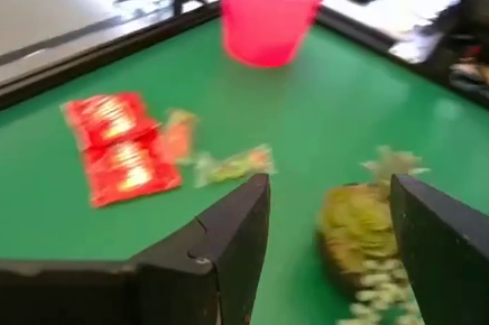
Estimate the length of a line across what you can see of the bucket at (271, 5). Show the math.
Real span ≈ 13.0 cm
Opposite edges: (222, 11), (315, 14)
Span in pixels = √((315 - 222)² + (14 - 11)²) = 93 px
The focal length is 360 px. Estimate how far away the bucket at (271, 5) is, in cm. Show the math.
Distance = focal length · real span / span in pixels = 360 · 13.0 / 93 = 50.3 cm
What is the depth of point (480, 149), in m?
0.515
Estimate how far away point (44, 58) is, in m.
1.679
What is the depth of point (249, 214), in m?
0.080
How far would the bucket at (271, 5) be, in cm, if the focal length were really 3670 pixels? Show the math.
Distance = focal length · real span / span in pixels = 3670 · 13.0 / 93 = 513.0 cm
